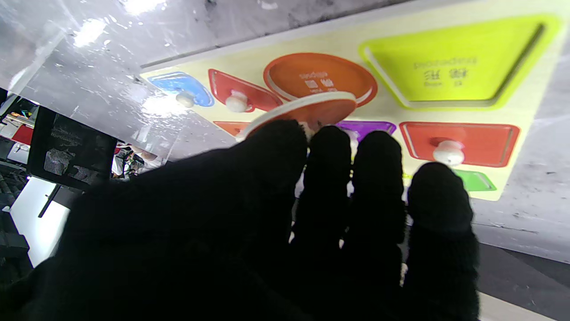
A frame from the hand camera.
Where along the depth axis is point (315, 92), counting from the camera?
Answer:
0.129 metres
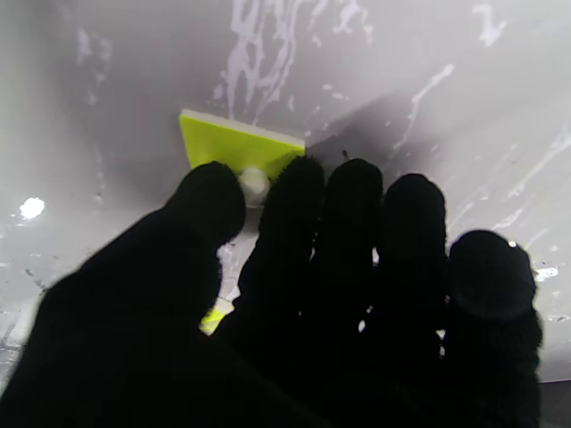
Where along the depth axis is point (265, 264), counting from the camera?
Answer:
0.105 metres
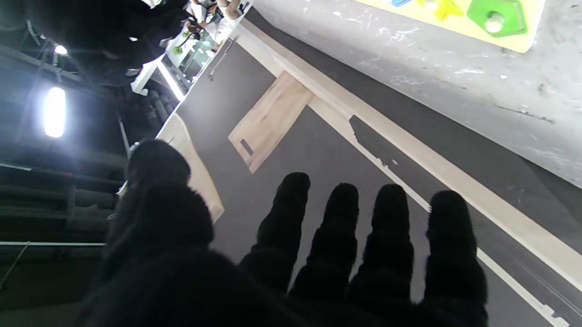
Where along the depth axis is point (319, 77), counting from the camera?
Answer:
0.715 metres
